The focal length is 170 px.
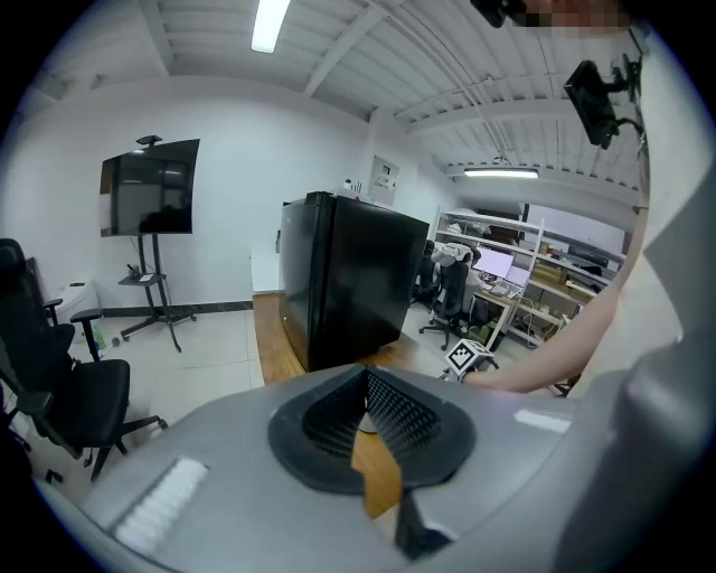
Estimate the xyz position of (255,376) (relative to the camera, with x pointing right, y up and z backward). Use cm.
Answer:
(-78.1, -70.0, -105.1)

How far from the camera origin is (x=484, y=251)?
2198mm

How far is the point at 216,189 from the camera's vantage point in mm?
1261

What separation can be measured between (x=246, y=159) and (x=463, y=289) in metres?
2.659

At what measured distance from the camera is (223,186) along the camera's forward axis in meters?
1.285

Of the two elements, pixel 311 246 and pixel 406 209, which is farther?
pixel 406 209

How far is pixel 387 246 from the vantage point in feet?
1.400

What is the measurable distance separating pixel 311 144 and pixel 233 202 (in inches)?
42.57

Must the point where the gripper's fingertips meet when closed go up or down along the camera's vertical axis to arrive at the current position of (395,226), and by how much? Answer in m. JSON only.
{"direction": "up", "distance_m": 0.200}

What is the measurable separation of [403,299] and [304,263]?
34.4cm

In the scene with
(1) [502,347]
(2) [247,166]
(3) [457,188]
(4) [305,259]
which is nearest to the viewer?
(4) [305,259]

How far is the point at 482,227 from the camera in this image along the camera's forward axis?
352.0cm

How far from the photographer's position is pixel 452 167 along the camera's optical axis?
2872 millimetres

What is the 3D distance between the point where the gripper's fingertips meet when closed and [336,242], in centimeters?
27.5

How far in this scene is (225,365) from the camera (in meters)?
1.048

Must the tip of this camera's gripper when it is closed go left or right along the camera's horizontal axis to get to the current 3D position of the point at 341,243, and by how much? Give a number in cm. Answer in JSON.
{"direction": "left", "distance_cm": 4.6}

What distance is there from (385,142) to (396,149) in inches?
8.56

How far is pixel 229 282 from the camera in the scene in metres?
1.626

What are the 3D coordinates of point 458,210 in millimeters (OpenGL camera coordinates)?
(2120, 1566, -3183)

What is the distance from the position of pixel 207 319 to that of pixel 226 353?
25.32 inches

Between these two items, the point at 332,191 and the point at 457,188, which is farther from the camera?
the point at 457,188

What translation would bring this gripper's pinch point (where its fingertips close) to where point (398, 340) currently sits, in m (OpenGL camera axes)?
(0.158, -0.192, -0.578)

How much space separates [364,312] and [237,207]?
183.0cm

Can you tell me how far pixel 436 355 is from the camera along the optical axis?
1.698 m

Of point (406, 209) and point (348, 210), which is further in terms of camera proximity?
point (406, 209)

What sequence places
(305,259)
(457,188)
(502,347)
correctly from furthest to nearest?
(457,188) > (502,347) > (305,259)

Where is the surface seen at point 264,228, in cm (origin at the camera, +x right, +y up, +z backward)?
(-105.0, 60.1, -166.9)
